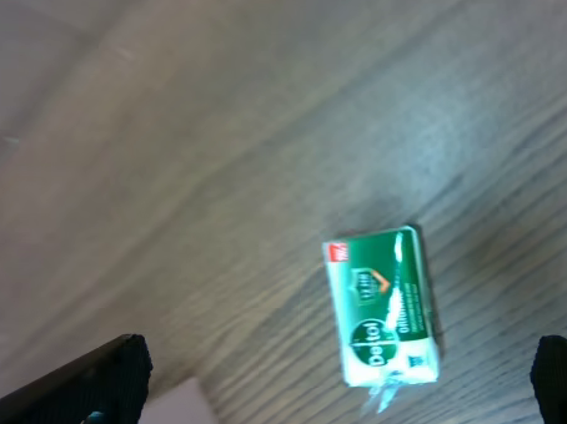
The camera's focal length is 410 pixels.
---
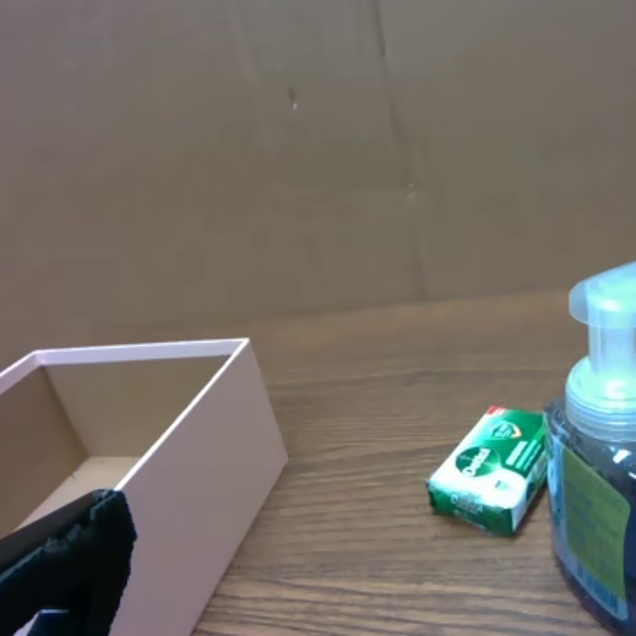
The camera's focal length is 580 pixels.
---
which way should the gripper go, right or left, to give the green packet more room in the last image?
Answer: Left.
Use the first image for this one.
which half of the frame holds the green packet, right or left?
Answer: Right.
